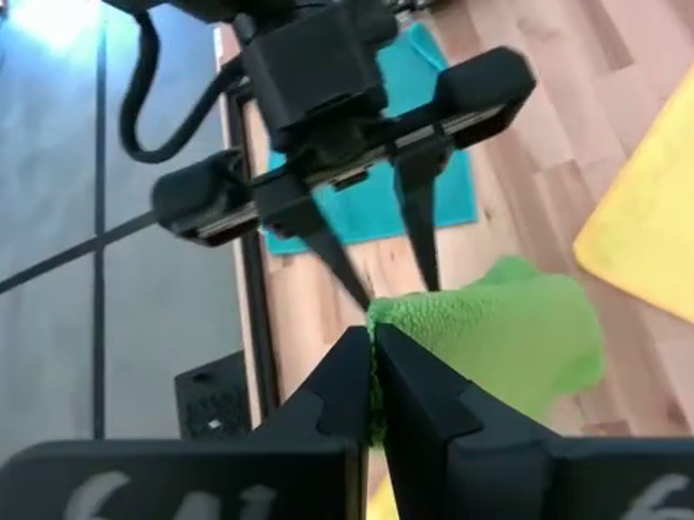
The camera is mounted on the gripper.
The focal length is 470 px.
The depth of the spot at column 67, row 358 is two hundred centimetres.
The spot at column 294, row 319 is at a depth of sixty centimetres.
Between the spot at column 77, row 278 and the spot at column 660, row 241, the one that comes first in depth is the spot at column 660, row 241.
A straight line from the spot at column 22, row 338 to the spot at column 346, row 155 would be two hundred fifty-five centimetres long.
